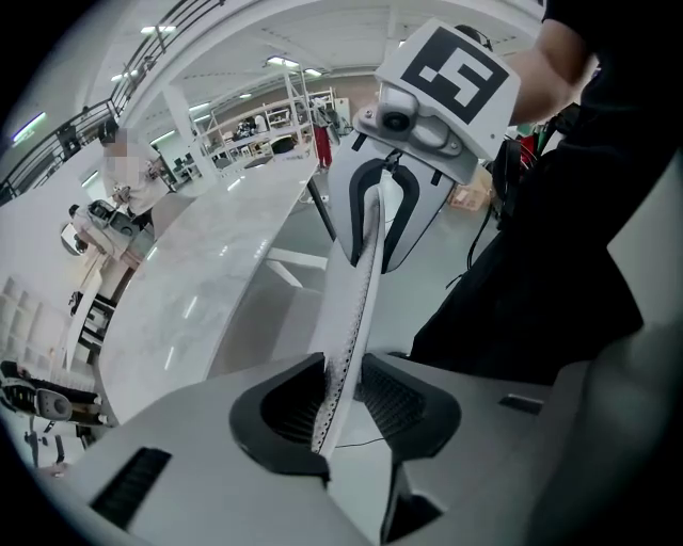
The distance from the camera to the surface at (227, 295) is 275 mm.
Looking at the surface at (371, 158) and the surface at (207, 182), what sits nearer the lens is the surface at (371, 158).
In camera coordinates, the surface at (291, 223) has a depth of 1614 mm.
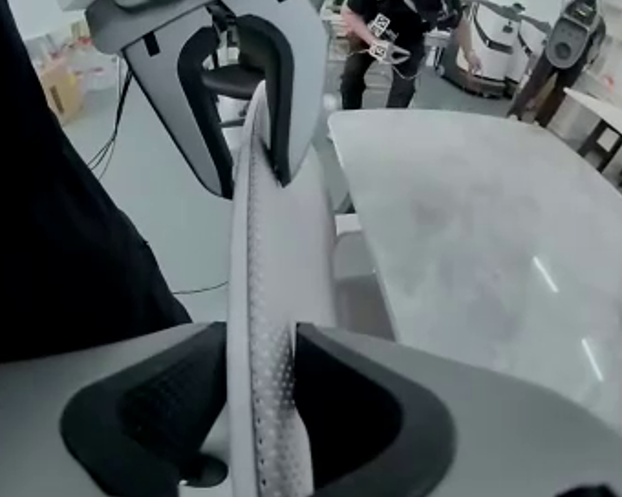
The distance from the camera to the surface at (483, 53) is 2424 mm.
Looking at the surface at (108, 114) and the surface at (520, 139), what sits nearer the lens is the surface at (520, 139).
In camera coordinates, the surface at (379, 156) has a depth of 390 mm.
